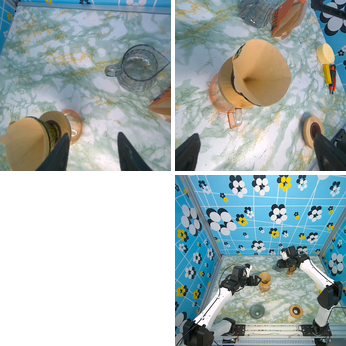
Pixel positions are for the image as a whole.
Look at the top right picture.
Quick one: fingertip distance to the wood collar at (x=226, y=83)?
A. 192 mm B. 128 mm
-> B
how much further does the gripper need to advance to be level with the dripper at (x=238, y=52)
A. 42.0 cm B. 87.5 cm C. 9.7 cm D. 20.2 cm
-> C
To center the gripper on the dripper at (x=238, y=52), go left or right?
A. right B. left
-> B
